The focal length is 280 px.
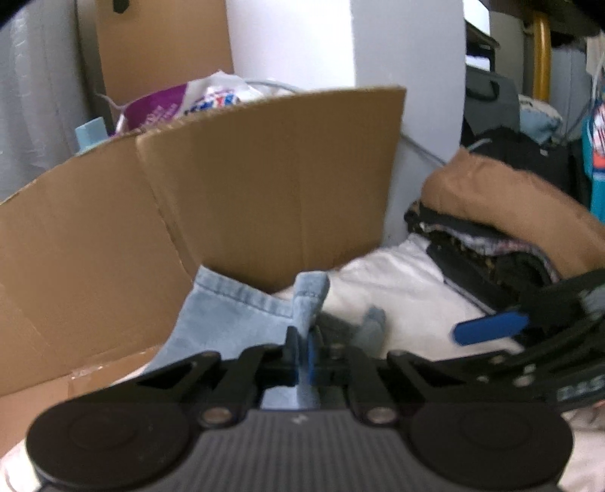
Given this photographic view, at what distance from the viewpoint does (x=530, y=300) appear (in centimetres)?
19.3

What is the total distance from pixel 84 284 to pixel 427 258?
374 millimetres

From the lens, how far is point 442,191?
24.9 cm

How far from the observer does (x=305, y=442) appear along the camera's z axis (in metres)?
0.053

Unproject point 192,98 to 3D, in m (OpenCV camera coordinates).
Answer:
(-0.104, -0.164, 0.220)

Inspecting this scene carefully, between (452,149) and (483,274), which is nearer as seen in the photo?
(483,274)

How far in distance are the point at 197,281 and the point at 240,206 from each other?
3.13 inches

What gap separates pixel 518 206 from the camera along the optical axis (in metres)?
0.196

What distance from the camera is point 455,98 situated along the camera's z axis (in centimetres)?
29.6

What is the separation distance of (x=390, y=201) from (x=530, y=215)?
0.186m

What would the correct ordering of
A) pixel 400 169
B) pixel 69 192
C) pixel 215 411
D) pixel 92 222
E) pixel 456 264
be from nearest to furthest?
pixel 215 411
pixel 69 192
pixel 92 222
pixel 456 264
pixel 400 169

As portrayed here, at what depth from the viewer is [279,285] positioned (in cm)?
30.9

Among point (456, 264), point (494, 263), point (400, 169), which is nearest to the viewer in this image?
point (494, 263)

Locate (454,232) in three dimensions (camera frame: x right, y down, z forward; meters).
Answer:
(0.153, -0.037, 0.250)

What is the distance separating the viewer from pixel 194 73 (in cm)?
43.1

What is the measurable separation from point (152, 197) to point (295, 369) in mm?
192

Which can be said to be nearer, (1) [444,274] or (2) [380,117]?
(2) [380,117]

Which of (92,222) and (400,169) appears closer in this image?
(92,222)

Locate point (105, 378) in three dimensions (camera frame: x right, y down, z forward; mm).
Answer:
(-221, 123, 246)

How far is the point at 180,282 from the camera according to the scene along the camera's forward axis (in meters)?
0.264

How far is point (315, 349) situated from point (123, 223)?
0.664 ft

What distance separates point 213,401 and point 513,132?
0.792 meters

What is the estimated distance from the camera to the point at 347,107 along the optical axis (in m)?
0.204
